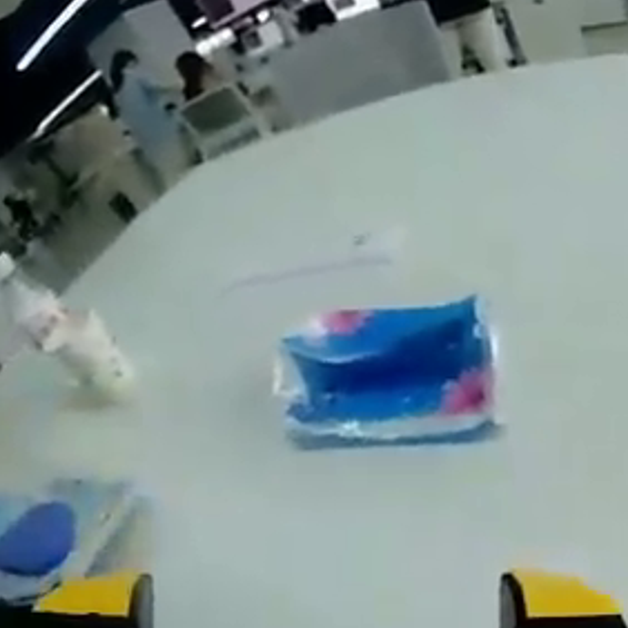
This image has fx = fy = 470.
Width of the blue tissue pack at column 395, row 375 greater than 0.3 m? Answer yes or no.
No
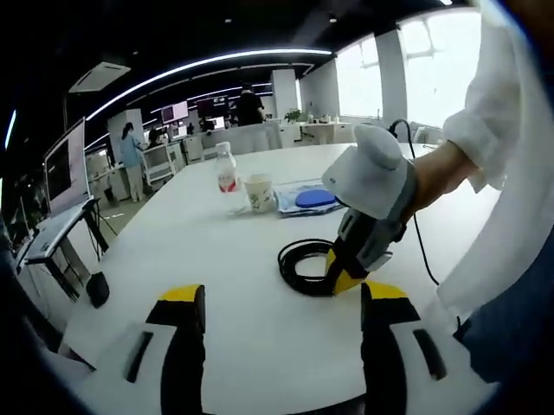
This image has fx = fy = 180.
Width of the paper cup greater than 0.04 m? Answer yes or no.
Yes
